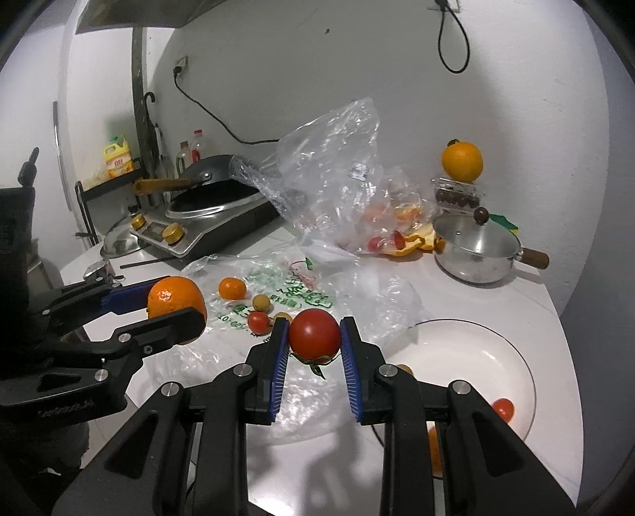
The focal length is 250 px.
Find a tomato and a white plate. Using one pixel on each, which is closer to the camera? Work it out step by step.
Tomato: at (314, 332), depth ≈ 10.7 cm
White plate: at (441, 351), depth ≈ 23.2 cm
Compare the depths: 10.7 < 23.2
Closer: tomato
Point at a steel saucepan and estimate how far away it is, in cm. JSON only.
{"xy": [470, 251], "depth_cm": 30.8}
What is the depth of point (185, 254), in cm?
37.1
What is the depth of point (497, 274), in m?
0.303
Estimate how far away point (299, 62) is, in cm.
55.2
